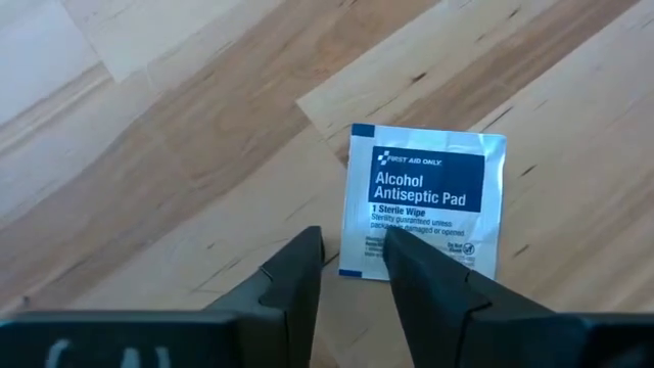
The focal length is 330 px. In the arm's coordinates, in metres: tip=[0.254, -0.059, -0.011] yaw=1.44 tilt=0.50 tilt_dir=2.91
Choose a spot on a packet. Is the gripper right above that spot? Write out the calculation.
Packet: at (423, 173)
Going straight down, the gripper lands at: (359, 245)
Error right in the picture ~ 0.019 m
Error up in the picture ~ 0.022 m
Picture right, in the arm's axes = (cos(yaw), sin(yaw)) = (cos(1.44), sin(1.44)) = (0.130, 0.991)
Picture up, in the arm's axes = (-sin(yaw), cos(yaw)) = (-0.991, 0.130)
Move = error right * picture right + error up * picture up = 0.019 * (0.130, 0.991) + 0.022 * (-0.991, 0.130) = (-0.019, 0.022) m
New position = tip + move = (0.254, -0.059) + (-0.019, 0.022) = (0.235, -0.037) m
Length of the move = sqrt((-0.019)**2 + 0.022**2) = 0.029 m
Lined up (within 0.02 m)? 0.029 >= 0.02, so no
